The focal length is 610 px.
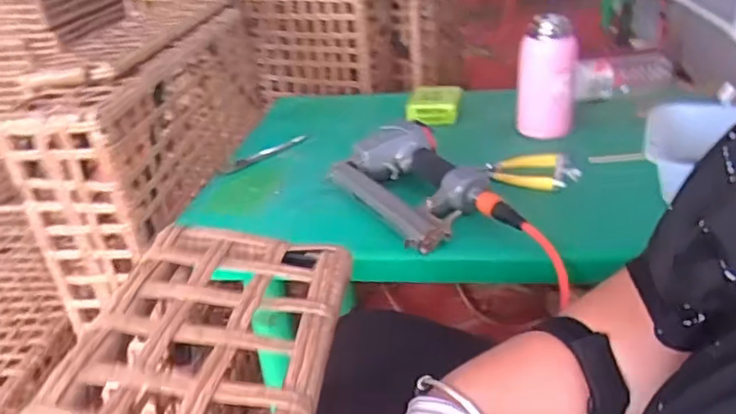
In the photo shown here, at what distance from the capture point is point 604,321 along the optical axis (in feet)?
1.279

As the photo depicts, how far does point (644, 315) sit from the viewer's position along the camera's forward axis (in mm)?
377

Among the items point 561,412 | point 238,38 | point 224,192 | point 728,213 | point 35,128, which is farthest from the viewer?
point 238,38

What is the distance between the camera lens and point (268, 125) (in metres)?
1.015

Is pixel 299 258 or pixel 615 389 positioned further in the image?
pixel 299 258

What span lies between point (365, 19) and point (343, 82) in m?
0.152

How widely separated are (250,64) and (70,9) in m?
0.980

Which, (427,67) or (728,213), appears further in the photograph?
(427,67)

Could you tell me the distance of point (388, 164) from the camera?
2.621 feet

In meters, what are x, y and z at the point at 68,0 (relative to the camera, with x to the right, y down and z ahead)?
(-0.921, -0.636, 1.875)

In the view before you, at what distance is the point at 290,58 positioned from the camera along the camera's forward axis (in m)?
1.270

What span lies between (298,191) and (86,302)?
1.040 ft

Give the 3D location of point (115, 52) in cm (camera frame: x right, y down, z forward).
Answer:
(-33.9, -20.8, 82.1)

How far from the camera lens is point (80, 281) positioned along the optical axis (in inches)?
31.28

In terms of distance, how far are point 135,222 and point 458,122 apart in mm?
505

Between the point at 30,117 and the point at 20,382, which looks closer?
the point at 30,117

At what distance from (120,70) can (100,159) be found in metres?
0.129

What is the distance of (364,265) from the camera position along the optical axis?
688 millimetres

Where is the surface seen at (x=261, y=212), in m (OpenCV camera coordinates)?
(-0.139, 0.007, 0.798)

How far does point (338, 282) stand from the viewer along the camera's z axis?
15.51 inches

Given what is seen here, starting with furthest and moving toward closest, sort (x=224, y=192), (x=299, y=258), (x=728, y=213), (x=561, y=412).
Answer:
(x=224, y=192)
(x=299, y=258)
(x=561, y=412)
(x=728, y=213)

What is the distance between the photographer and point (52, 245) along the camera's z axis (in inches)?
30.32

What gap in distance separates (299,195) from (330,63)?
0.494m
